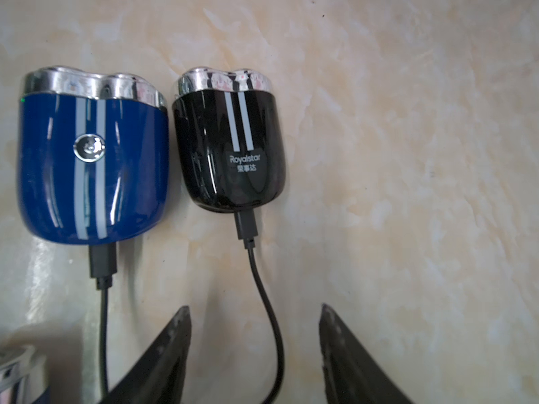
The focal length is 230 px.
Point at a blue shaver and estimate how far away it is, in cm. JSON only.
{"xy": [92, 157], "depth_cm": 8.7}
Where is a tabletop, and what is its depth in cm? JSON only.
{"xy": [429, 175], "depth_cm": 19.2}
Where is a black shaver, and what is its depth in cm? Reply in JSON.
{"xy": [231, 146], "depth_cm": 10.7}
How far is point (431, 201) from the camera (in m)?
0.19
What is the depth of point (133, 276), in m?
0.11
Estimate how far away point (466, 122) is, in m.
0.22
